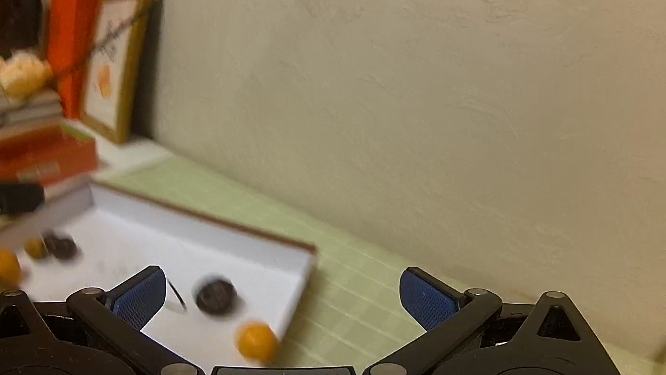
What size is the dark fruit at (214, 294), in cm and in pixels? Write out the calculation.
True span ≈ 4.0 cm
Endpoints: (208, 277), (223, 317)
Span in the image = √((223 − 208)² + (317 − 277)²) = 43 px
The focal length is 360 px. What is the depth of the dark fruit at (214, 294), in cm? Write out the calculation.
Depth = focal length × true span / span in the image = 360 × 4.0 / 43 = 33.5 cm
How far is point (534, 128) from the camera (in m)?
0.33
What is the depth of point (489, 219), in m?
0.39
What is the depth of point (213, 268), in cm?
38.5
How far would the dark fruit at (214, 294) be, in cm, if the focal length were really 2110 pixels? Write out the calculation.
Depth = focal length × true span / span in the image = 2110 × 4.0 / 43 = 196.3 cm
